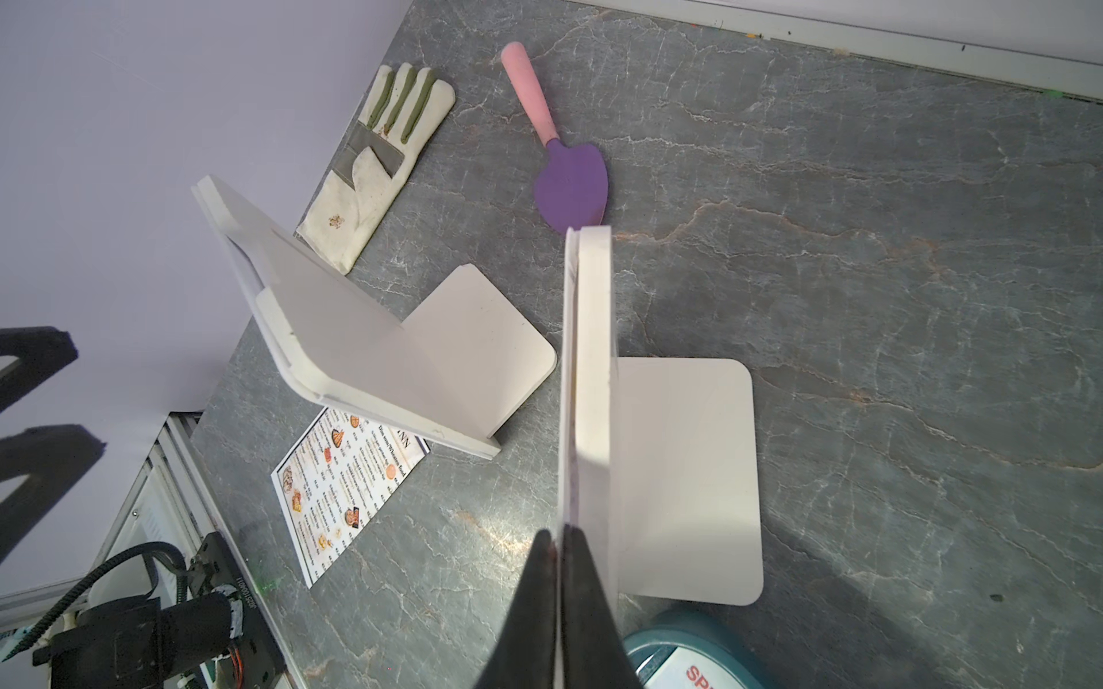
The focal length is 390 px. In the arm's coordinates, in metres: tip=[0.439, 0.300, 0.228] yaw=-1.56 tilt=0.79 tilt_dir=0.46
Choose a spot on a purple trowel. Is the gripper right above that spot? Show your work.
Purple trowel: at (572, 182)
Where the gripper would land: (669, 474)
Offset right in the picture ~ -0.073 m
Offset up in the picture ~ 0.237 m
Picture right, in the arm's axes = (cos(yaw), sin(yaw)) = (cos(-1.56), sin(-1.56)) = (0.011, -1.000)
Picture up, in the arm's axes = (-sin(yaw), cos(yaw)) = (1.000, 0.011)
Move = offset right * picture right + offset up * picture up = -0.073 * (0.011, -1.000) + 0.237 * (1.000, 0.011) = (0.236, 0.076) m
New position = tip + move = (0.439, 0.300) + (0.236, 0.076) = (0.675, 0.376) m
Length of the move = sqrt(0.236**2 + 0.076**2) = 0.248 m
Lined up (within 0.02 m)? 0.248 >= 0.02, so no
